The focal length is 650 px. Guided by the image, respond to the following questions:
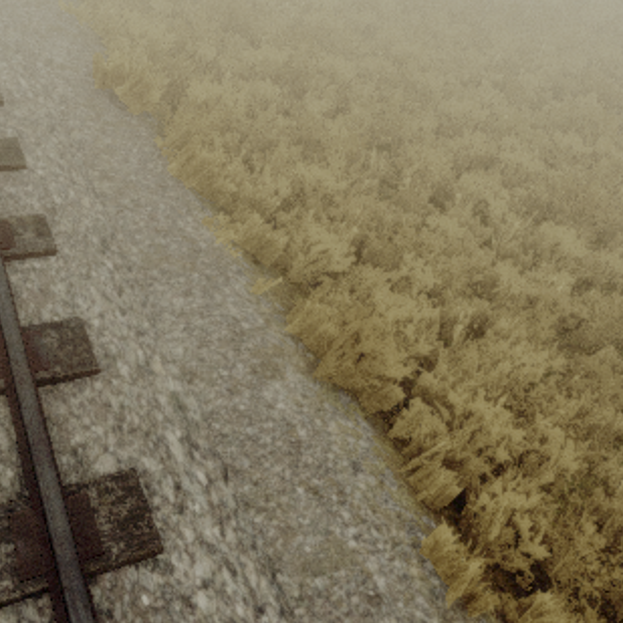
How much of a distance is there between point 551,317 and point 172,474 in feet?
12.1

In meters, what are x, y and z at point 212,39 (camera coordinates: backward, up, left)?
(-9.67, 4.32, 1.57)

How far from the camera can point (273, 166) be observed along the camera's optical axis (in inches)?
279

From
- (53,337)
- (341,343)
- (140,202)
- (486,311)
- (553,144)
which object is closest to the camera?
(53,337)

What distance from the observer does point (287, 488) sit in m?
4.04

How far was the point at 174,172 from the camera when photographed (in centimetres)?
630

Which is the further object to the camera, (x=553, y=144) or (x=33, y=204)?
(x=553, y=144)

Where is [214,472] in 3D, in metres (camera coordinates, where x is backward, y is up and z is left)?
(-3.93, -0.94, 0.59)

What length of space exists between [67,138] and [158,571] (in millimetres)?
4515

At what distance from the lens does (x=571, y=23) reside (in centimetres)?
1531

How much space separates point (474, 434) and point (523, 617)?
1.23 metres

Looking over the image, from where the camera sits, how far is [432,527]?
442cm

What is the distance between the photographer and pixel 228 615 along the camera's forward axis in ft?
10.8

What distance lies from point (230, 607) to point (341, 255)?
3.91 m

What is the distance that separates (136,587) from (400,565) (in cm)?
151

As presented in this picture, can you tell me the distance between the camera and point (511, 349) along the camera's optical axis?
19.6 feet

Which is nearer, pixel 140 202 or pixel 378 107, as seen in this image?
pixel 140 202

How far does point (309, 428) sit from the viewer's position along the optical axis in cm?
443

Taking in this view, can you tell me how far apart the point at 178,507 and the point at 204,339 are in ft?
4.67

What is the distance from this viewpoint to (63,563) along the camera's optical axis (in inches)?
118

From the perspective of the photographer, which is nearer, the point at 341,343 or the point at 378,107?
the point at 341,343

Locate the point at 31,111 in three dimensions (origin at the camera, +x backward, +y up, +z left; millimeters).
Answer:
(-6200, 2056, 2887)

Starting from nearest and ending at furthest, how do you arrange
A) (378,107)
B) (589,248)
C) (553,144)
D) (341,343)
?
1. (341,343)
2. (589,248)
3. (378,107)
4. (553,144)
